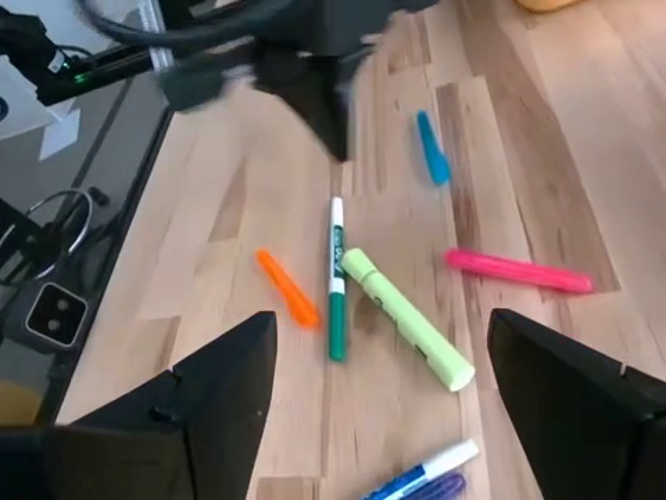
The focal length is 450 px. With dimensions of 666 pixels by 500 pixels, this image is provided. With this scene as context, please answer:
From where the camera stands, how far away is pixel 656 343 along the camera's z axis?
23.1cm

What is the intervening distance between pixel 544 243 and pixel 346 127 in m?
0.15

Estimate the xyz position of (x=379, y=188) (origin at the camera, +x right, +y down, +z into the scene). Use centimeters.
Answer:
(3.8, -5.0, 36.8)

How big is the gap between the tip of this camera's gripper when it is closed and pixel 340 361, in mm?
191

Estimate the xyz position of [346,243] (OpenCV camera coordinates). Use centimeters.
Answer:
(1.1, -0.5, 34.7)

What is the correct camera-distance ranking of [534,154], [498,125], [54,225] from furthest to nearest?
[54,225], [498,125], [534,154]

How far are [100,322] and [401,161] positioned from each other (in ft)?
0.97

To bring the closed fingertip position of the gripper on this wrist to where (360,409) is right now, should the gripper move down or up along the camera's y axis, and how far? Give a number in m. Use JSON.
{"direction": "down", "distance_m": 0.077}

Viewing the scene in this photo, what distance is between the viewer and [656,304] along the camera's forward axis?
9.50 inches

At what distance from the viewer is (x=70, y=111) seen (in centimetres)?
309.5

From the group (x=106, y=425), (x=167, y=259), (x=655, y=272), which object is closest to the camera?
(x=106, y=425)

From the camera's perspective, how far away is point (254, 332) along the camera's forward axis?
0.09 metres

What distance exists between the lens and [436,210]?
0.33 m

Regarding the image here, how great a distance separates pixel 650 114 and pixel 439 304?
0.679ft

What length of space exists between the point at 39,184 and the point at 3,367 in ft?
4.24

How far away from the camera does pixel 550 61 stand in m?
0.38

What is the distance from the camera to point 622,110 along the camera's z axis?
1.059 ft

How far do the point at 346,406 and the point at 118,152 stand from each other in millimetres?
2523

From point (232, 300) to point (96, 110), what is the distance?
3.09 m

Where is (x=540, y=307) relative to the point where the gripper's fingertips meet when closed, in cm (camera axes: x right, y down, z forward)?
(11.0, 1.6, 15.6)

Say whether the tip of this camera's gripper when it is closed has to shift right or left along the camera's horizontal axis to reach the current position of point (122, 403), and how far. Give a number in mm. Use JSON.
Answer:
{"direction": "left", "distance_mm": 44}

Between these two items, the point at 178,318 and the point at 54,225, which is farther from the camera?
the point at 54,225

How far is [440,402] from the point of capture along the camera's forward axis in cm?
25.5

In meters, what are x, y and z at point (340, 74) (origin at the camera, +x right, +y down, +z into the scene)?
(0.005, -0.109, 0.278)

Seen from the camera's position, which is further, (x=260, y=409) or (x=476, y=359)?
(x=476, y=359)

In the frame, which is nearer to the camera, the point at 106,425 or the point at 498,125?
the point at 106,425

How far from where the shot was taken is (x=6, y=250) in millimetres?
2017
